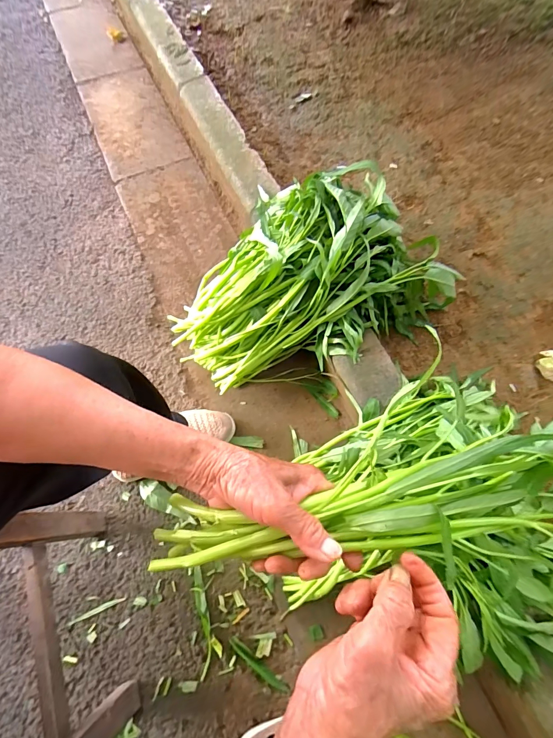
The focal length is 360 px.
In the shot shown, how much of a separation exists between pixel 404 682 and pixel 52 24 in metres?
2.19

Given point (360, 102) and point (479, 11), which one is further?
point (479, 11)

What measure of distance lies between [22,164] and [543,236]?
55.92 inches

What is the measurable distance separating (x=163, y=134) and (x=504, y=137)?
3.247ft

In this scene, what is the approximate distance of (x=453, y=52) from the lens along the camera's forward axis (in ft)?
3.65

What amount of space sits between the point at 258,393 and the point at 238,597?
36.4 cm

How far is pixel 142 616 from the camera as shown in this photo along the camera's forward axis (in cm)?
60.3

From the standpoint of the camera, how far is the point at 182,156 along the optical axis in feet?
3.48

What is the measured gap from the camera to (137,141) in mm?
1094

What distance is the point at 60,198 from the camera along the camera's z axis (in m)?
1.02

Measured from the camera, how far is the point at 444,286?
0.66 m

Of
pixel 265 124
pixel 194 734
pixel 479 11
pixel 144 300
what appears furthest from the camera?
pixel 479 11

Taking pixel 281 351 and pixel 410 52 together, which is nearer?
pixel 281 351

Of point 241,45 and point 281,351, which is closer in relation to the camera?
point 281,351

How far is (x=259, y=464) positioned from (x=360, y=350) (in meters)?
0.43

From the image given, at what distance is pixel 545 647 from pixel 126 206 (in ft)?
4.05

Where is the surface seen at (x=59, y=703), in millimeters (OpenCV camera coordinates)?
(-253, 390, 425)

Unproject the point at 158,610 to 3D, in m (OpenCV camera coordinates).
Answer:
(-0.196, 0.401, 0.604)

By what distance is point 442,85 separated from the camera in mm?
1077

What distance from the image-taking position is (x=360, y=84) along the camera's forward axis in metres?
1.05

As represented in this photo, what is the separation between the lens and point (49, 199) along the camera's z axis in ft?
3.30

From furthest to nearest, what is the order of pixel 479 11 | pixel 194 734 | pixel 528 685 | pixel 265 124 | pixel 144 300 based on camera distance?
1. pixel 479 11
2. pixel 265 124
3. pixel 144 300
4. pixel 194 734
5. pixel 528 685

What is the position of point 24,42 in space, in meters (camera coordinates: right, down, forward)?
(-0.973, -1.263, 1.383)
